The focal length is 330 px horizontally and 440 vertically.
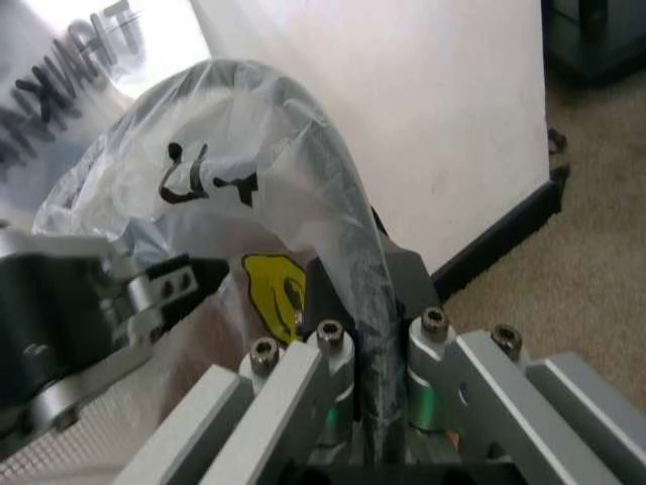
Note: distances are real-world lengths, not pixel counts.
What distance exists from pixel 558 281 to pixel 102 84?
0.559 metres

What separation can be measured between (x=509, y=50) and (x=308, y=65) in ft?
0.850

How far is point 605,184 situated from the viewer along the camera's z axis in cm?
51.3

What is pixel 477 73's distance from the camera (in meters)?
0.407

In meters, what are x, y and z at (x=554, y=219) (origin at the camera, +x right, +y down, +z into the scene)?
(0.369, -0.027, 0.509)

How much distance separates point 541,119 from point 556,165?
6.28 inches

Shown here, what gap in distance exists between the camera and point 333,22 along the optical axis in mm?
343

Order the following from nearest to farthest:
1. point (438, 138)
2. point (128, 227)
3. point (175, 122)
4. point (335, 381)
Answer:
1. point (335, 381)
2. point (175, 122)
3. point (128, 227)
4. point (438, 138)

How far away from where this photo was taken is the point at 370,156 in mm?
406

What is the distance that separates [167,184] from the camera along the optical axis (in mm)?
142

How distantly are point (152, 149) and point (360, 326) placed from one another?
0.363 ft

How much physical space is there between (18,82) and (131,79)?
0.327ft

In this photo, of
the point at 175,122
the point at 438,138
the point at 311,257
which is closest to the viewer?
the point at 311,257

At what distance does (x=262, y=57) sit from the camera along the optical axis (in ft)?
1.100

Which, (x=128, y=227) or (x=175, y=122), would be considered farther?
(x=128, y=227)

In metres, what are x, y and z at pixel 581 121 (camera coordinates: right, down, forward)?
(0.493, -0.170, 0.608)

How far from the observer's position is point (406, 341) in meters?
0.096

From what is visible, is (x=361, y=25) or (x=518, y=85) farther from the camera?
(x=518, y=85)

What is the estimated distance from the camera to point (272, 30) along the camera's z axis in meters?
0.330

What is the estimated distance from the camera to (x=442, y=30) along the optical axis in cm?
37.7

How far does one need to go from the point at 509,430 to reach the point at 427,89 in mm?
385

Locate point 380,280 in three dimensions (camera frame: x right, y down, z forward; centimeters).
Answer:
(1.8, 0.8, 9.8)

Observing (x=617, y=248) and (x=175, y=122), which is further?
(x=617, y=248)
